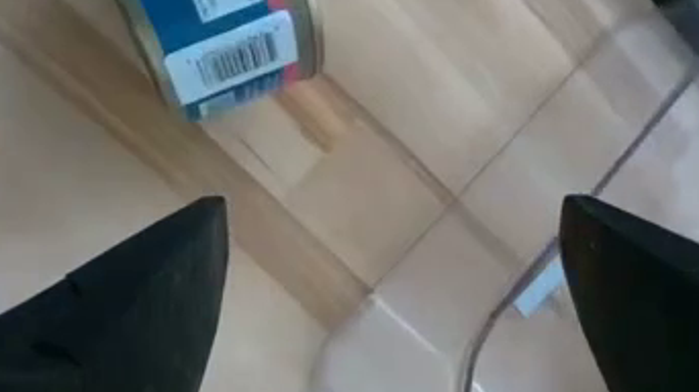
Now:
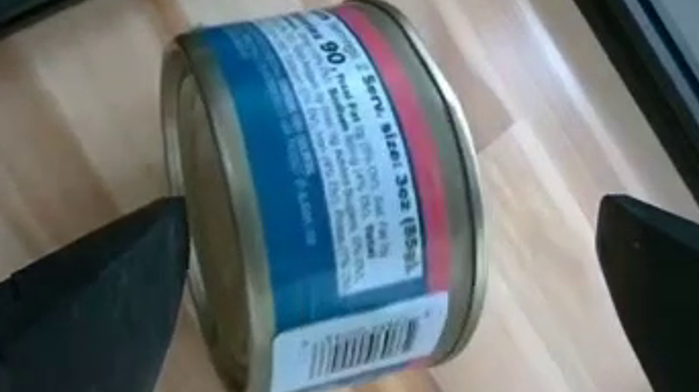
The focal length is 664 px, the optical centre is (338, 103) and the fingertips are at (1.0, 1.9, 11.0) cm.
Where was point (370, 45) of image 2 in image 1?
out of view
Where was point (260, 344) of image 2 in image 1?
[158, 65]
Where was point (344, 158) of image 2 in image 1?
out of view
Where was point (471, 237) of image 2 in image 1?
out of view
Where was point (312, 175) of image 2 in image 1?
out of view
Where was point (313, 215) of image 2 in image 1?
out of view
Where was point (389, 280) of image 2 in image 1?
[238, 7]
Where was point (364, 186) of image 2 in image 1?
out of view
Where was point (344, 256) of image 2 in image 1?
out of view
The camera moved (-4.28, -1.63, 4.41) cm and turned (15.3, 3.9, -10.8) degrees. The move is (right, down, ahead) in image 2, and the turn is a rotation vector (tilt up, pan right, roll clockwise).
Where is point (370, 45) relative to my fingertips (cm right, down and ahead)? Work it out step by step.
Match in image 1: out of view, so can't triangulate
Depth by eye ≈ 12.5 cm
Right of the camera = (x − centre x) × depth ÷ focal length = (370 − 338) × 12.5 ÷ 664 = 0.6 cm
Down from the camera = (y − centre y) × depth ÷ focal length = (45 − 103) × 12.5 ÷ 664 = -1.1 cm
Offset = (right, down, depth) − fingertips = (0.6, -1.1, 12.5) − (1.0, 1.9, 11.0) = (-0.4, -3.0, 1.5) cm
If I closed now, would that point be between the fingertips? no
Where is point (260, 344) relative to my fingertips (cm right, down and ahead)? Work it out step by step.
Match in image 1: (158, 65)
Lens distortion: small
Without the rotation = (158, 65) rotated by (-15.3, -3.9, 10.8) degrees = (99, 205)
Parallax in x = 99 − 260 = -161 px
Pixels from centre = 99 − 338 = -239 px
Depth = (focal length × move right − pixels from centre × move ahead) ÷ parallax = (664 × (-4.28) − (-239) × 4.41) ÷ (-161) = (-2841.92 − (-1053.99)) ÷ (-161) = -1787.93 ÷ (-161) = 11.1 cm
Right of the camera = (x − centre x) × depth ÷ focal length = (260 − 338) × 11.1 ÷ 664 = -1.3 cm
Down from the camera = (y − centre y) × depth ÷ focal length = (344 − 103) × 11.1 ÷ 664 = 4.0 cm
Offset = (right, down, depth) − fingertips = (-1.3, 4.0, 11.1) − (1.0, 1.9, 11.0) = (-2.3, 2.1, 0.1) cm
If I closed now, would that point be between the fingertips? no
